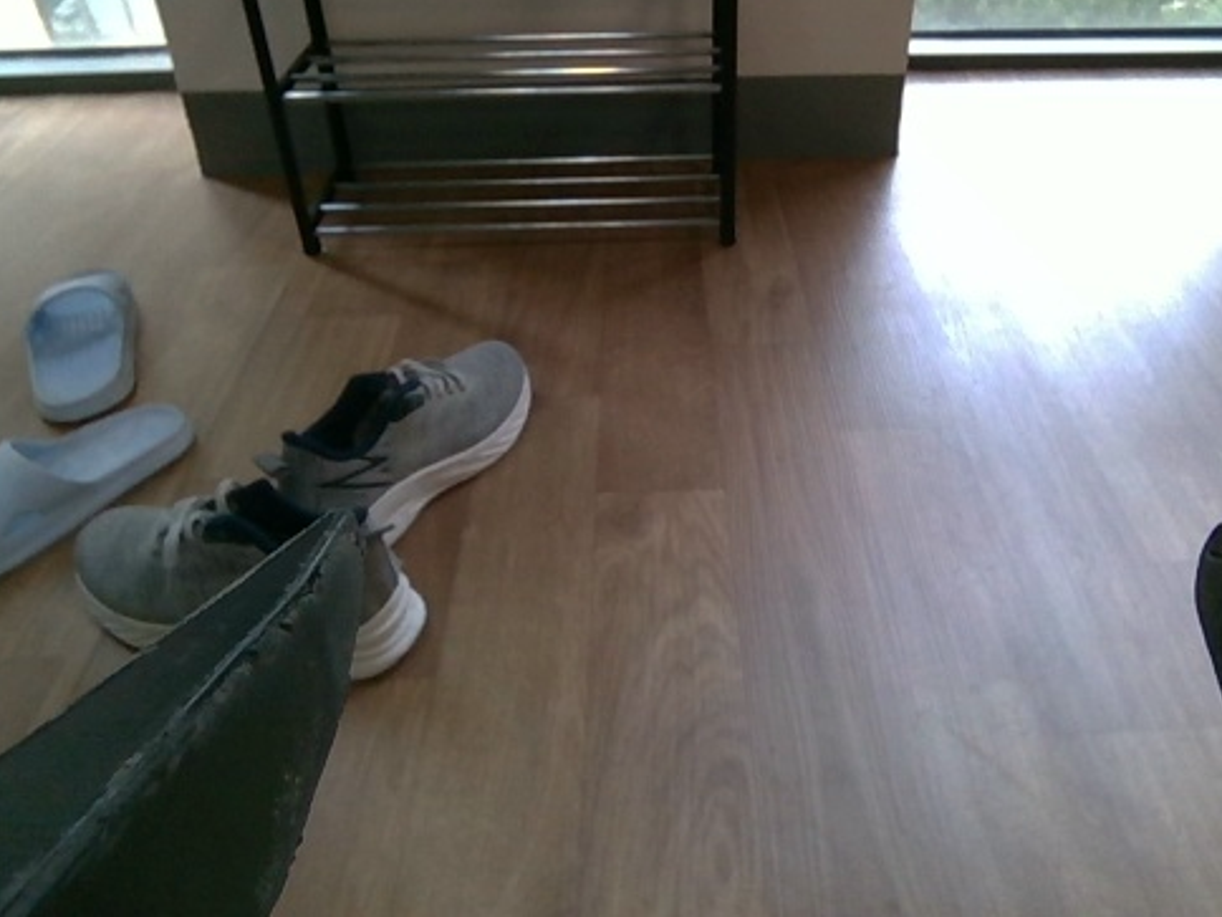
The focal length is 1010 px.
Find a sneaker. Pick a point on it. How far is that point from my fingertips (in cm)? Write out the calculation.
Where the fingertips would meet: pixel (778, 549), depth ≈ 10.0 cm
Sneaker: pixel (422, 425), depth ≈ 78.1 cm
Forward = object depth - fingertip depth = 78.1 - 10.0 = 68.1 cm
Right of the fingertips ≈ -22.3 cm
Down from the fingertips ≈ 5.7 cm
Total distance = sqrt(forward^2 + right^2 + down^2) = sqrt(68.1^2 + (-22.3)^2 + 5.7^2) = 71.9 cm
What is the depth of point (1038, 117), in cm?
143.0
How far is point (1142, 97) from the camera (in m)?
1.493
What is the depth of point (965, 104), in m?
1.467
